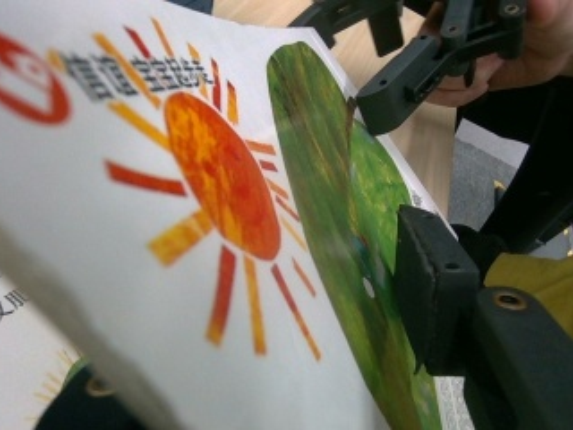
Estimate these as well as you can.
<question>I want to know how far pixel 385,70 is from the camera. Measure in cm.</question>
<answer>roughly 14.4 centimetres</answer>
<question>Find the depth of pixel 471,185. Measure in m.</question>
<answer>roughly 1.634 metres</answer>
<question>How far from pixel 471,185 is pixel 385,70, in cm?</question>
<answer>roughly 168.2 centimetres</answer>
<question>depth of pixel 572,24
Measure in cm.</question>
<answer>roughly 21.0 centimetres</answer>
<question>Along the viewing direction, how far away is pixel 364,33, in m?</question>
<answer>roughly 0.349 metres</answer>
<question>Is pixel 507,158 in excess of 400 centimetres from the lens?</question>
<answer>no</answer>
